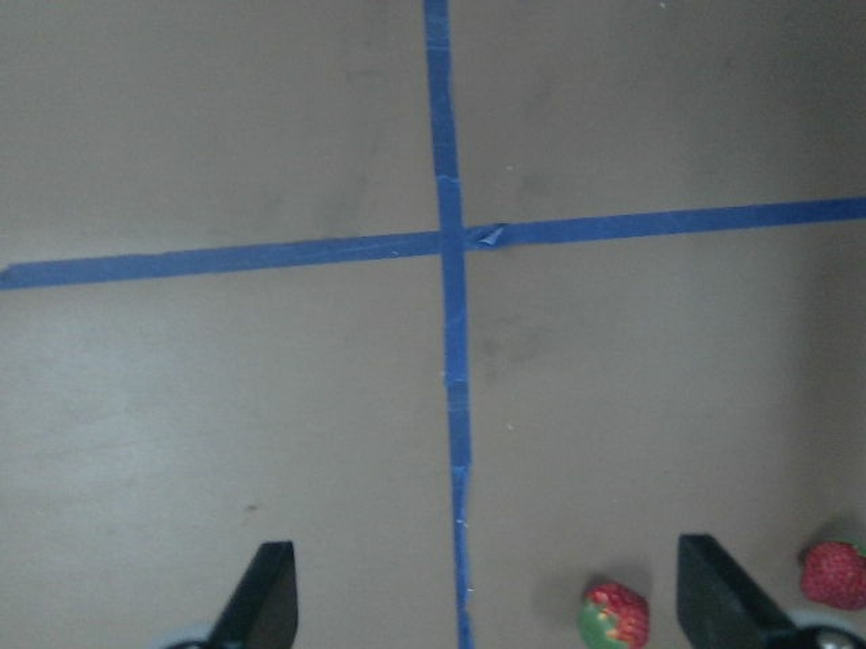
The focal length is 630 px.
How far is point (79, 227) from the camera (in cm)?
24.4
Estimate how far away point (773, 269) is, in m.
0.287
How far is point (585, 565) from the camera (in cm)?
30.2
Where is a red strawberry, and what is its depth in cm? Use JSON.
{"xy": [834, 571], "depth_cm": 29.5}
